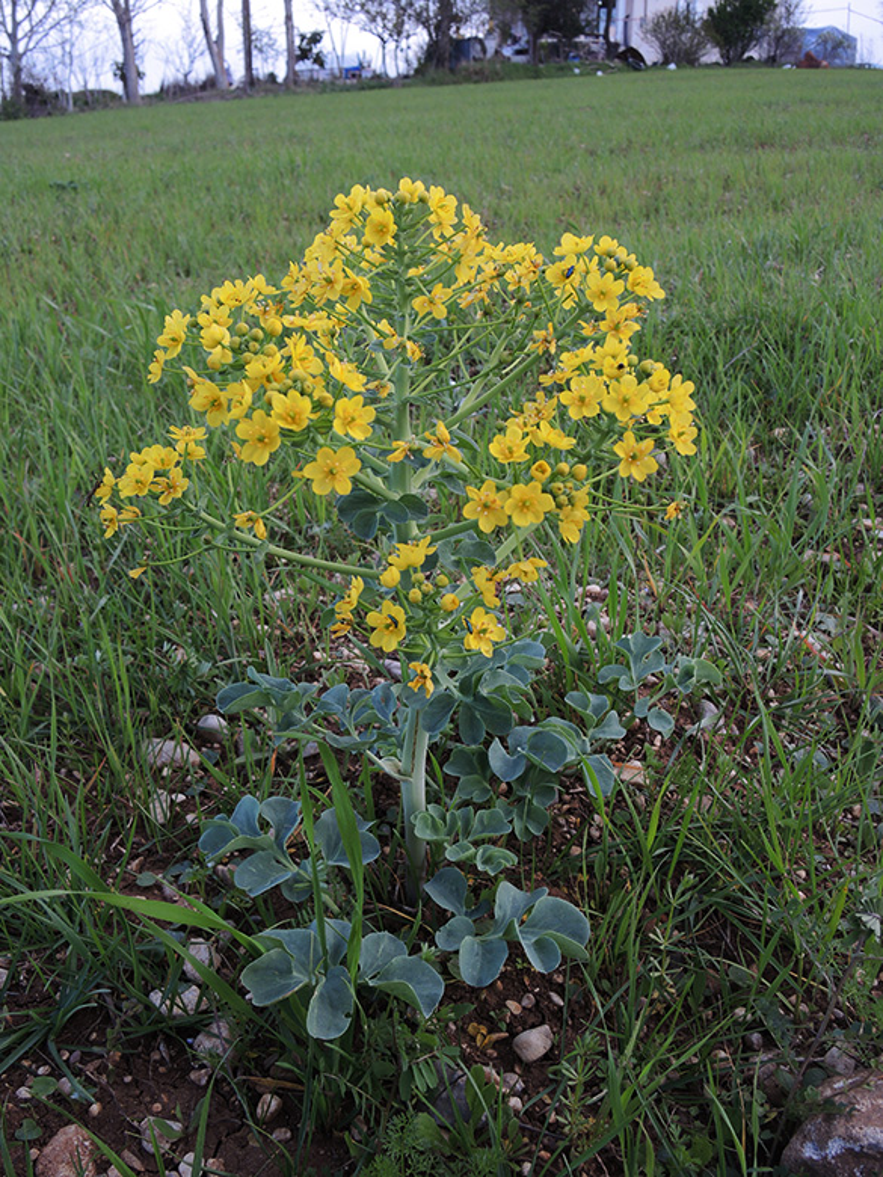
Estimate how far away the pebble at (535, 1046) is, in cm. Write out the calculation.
Endpoints: (515, 1052), (552, 1033)
True size ≈ 2.5 cm
Size in pixels = √((552 − 515)² + (1052 − 1033)²) = 42 px
Focal length ≈ 950 px
Distance = focal length × true size / size in pixels = 950 × 2.5 / 42 = 56.5 cm
